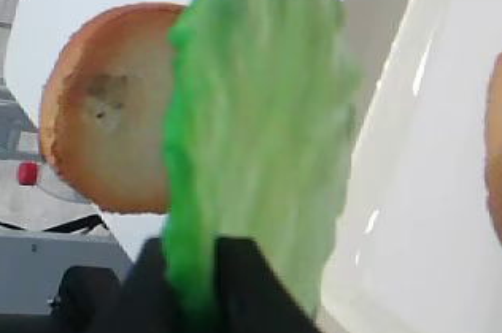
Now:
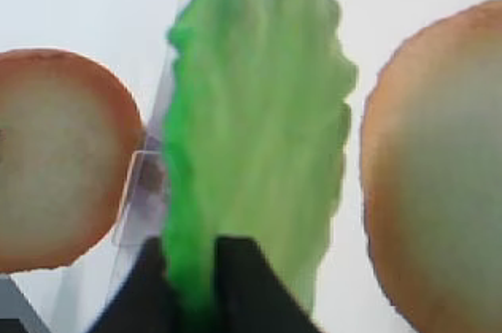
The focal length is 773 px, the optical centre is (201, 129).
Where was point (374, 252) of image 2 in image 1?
[494, 206]
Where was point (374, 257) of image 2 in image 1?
[493, 210]
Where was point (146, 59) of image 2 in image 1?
hidden
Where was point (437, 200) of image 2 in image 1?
out of view
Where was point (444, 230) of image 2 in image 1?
out of view
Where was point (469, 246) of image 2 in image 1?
out of view
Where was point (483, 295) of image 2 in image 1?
out of view
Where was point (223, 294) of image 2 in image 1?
on the gripper
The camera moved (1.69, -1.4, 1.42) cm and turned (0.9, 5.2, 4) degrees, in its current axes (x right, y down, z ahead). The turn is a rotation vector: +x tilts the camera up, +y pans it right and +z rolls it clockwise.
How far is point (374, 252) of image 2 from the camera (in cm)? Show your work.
In image 1: (494, 206)
Lens distortion: small
Without the rotation = (494, 206) rotated by (-0.9, -5.2, -4) degrees = (422, 198)
Parallax in y = 198 − 252 = -54 px
Pixels from centre = 198 − 129 = 69 px
Depth = (focal length × move down − pixels from centre × move ahead) / parallax = (773 × (-1.4) − 69 × 1.42) / (-54) = (-1082.2 − 97.98) / (-54) = -1180.18 / (-54) = 21.9 cm
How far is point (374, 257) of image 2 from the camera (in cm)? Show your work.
In image 1: (493, 210)
Lens distortion: small
Without the rotation = (493, 210) rotated by (-0.9, -5.2, -4) degrees = (421, 202)
Parallax in y = 202 − 257 = -55 px
Pixels from centre = 202 − 129 = 73 px
Depth = (focal length × move down − pixels from centre × move ahead) / parallax = (773 × (-1.4) − 73 × 1.42) / (-55) = (-1082.2 − 103.66) / (-55) = -1185.86 / (-55) = 21.6 cm
